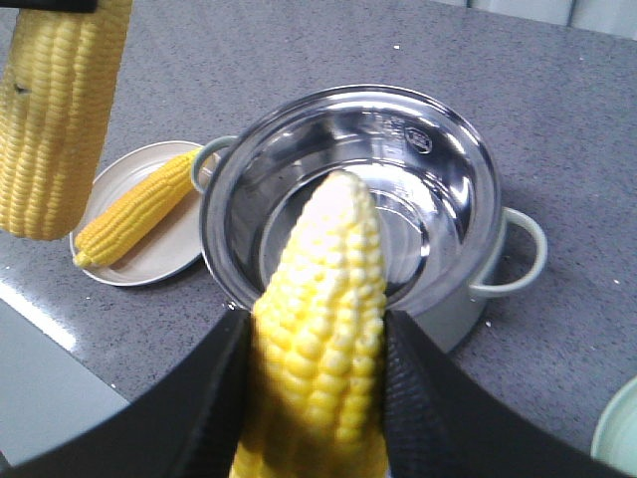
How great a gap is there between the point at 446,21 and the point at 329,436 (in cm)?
66.5

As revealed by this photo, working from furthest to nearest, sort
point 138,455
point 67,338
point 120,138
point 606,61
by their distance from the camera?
point 120,138, point 606,61, point 67,338, point 138,455

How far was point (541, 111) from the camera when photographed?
553 mm

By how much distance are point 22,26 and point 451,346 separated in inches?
13.94

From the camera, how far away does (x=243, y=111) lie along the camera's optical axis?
0.655 meters

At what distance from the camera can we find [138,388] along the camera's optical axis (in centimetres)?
44.6

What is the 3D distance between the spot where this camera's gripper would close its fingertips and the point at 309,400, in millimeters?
18

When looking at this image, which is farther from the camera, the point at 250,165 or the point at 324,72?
the point at 324,72

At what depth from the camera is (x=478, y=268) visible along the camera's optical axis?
324mm

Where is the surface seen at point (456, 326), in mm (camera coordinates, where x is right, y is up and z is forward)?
(106, -80, 377)

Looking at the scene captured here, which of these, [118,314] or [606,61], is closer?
[118,314]

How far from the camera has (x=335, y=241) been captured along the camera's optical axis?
110mm

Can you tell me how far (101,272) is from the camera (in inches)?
20.30

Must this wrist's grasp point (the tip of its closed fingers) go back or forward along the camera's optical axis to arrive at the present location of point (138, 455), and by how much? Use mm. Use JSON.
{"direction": "back", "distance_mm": 60}

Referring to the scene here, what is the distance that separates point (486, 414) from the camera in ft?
0.247

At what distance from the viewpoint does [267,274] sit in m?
0.448

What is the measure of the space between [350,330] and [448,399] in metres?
0.031

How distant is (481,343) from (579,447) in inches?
3.87

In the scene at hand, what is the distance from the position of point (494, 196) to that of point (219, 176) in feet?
0.707

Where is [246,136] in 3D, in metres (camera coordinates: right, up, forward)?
(-0.063, 0.075, 0.431)

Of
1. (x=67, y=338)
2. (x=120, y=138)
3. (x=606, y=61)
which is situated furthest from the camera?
(x=120, y=138)

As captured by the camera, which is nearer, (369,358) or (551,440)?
(551,440)

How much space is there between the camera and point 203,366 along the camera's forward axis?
0.087 metres

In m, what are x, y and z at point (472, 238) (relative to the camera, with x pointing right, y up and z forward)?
(0.103, -0.011, 0.330)

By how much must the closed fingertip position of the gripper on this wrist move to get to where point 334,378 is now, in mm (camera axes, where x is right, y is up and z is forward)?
(3, -3, -16)

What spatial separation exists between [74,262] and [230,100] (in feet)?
0.945

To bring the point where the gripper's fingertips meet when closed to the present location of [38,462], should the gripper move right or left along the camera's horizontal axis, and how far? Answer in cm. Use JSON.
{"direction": "left", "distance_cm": 3.3}
